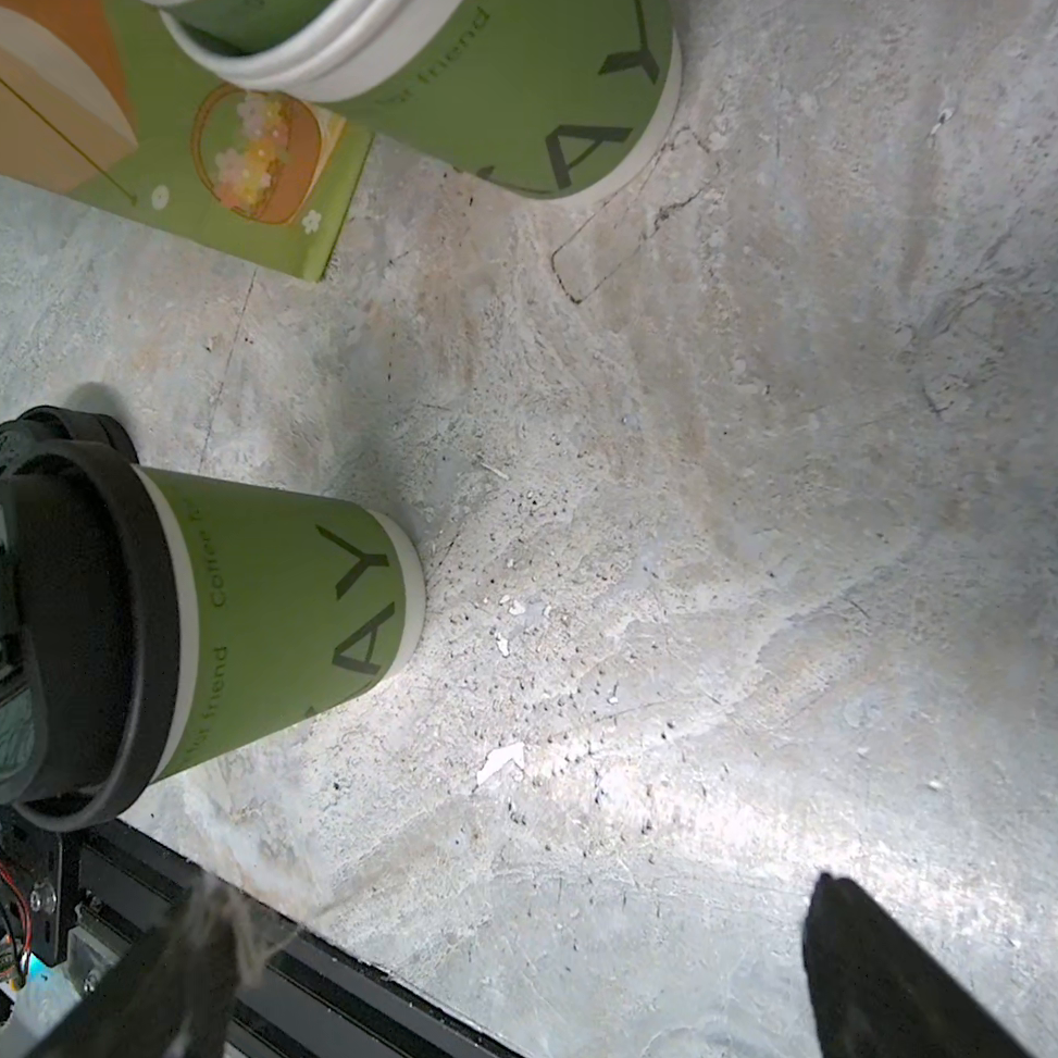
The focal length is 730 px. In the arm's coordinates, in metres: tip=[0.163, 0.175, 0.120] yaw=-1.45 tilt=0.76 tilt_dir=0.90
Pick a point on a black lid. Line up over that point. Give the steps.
Black lid: pixel (49, 650)
Where the gripper would land: (763, 729)
Gap right in the image ~ -0.114 m
Gap up in the image ~ 0.024 m
Image right, in the arm's axes = (cos(yaw), sin(yaw)) = (cos(-1.45), sin(-1.45)) = (0.121, -0.993)
Image up, in the arm's axes = (-sin(yaw), cos(yaw)) = (0.993, 0.121)
Move = gap right * image right + gap up * image up = -0.114 * (0.121, -0.993) + 0.024 * (0.993, 0.121) = (0.010, 0.116) m
Goal = tip + move = (0.163, 0.175) + (0.010, 0.116) = (0.173, 0.291) m
Distance to move = sqrt(0.010**2 + 0.116**2) = 0.116 m
Lined up before moving (within 0.02 m)? 0.116 >= 0.02, so no
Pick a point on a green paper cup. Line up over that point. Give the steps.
Green paper cup: pixel (492, 42)
Where the gripper would land: (763, 729)
Gap right in the image ~ -0.028 m
Gap up in the image ~ 0.137 m
Image right, in the arm's axes = (cos(yaw), sin(yaw)) = (cos(-1.45), sin(-1.45)) = (0.121, -0.993)
Image up, in the arm's axes = (-sin(yaw), cos(yaw)) = (0.993, 0.121)
Move = gap right * image right + gap up * image up = -0.028 * (0.121, -0.993) + 0.137 * (0.993, 0.121) = (0.133, 0.044) m
Goal = tip + move = (0.163, 0.175) + (0.133, 0.044) = (0.296, 0.219) m
Distance to move = sqrt(0.133**2 + 0.044**2) = 0.140 m
Lined up before moving (within 0.02 m)? 0.140 >= 0.02, so no
